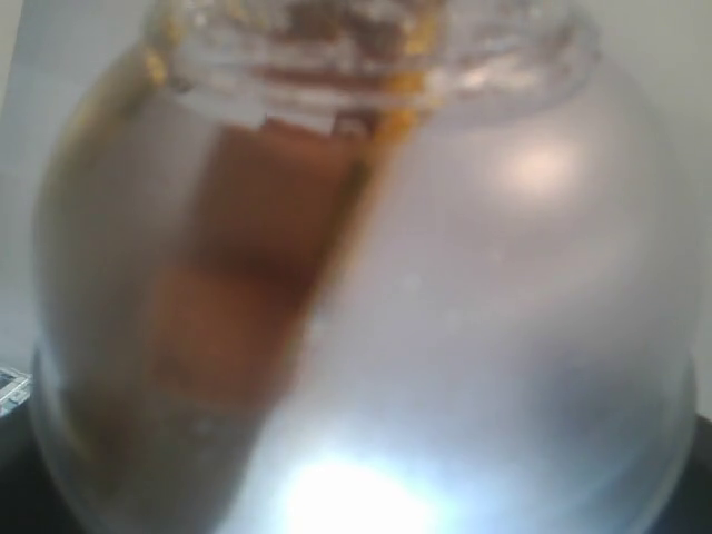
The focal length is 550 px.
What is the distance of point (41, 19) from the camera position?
0.860 ft
